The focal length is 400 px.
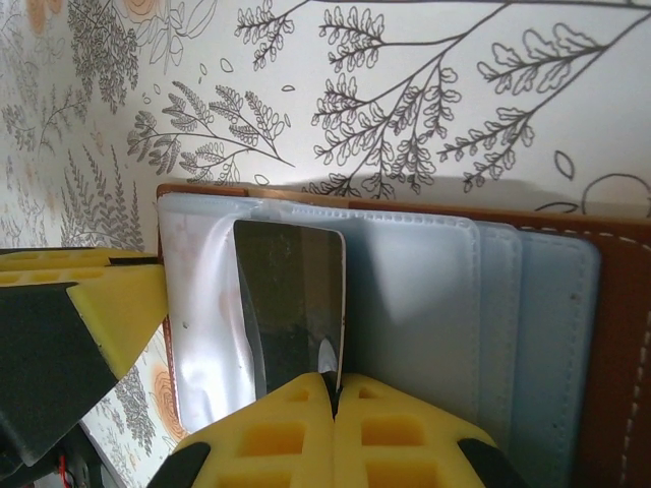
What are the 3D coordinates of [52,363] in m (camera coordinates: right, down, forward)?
(-0.085, 0.037, 0.121)

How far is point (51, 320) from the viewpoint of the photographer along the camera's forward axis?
11.9cm

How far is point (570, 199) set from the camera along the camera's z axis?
0.211 feet

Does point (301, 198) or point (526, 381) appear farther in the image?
point (301, 198)

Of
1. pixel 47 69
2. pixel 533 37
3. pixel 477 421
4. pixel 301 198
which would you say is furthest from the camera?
pixel 47 69

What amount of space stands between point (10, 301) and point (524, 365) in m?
0.13

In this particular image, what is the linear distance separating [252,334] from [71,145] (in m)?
0.19

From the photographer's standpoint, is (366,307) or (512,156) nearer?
(512,156)

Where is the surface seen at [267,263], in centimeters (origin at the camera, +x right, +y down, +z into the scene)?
(-1.8, 0.6, 11.5)

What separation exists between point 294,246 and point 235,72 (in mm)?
56

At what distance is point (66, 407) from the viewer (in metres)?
0.12

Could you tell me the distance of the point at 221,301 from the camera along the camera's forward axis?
134mm

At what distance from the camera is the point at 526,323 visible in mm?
75

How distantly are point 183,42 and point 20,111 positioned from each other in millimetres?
262

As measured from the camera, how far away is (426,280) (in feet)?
0.28

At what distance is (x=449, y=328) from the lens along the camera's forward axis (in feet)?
0.28

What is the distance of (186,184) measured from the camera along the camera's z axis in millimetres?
148
